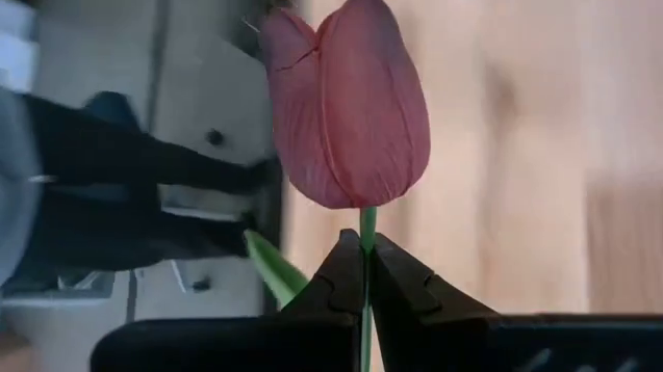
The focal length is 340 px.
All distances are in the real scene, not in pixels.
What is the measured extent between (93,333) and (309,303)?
2261 millimetres

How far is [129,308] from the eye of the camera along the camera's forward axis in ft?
5.421

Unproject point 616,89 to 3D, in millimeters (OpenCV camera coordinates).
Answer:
(140, -47, 161)

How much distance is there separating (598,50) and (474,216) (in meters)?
0.104

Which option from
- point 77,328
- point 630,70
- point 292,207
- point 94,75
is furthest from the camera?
point 94,75

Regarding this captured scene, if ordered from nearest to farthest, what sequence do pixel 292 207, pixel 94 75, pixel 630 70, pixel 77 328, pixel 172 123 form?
1. pixel 630 70
2. pixel 292 207
3. pixel 172 123
4. pixel 77 328
5. pixel 94 75

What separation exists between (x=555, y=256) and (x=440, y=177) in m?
0.070

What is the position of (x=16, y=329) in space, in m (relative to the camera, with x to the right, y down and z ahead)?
(-2.047, 0.936, 2.204)

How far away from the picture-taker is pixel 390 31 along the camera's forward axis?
77 mm

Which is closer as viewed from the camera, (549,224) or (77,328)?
(549,224)

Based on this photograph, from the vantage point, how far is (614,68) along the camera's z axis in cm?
16.2

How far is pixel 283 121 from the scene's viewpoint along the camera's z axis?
0.268 feet

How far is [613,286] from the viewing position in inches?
6.04

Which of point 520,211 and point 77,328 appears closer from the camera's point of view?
point 520,211

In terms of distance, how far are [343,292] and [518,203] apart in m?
0.147

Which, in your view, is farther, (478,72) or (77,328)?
(77,328)

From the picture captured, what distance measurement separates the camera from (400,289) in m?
0.068

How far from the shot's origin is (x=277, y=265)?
0.422ft

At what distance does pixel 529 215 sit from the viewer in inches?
6.83

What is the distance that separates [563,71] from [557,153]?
4.4 cm

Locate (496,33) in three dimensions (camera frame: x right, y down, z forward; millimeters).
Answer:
(95, -88, 191)

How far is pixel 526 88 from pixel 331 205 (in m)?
0.155

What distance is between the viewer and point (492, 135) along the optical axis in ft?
0.611
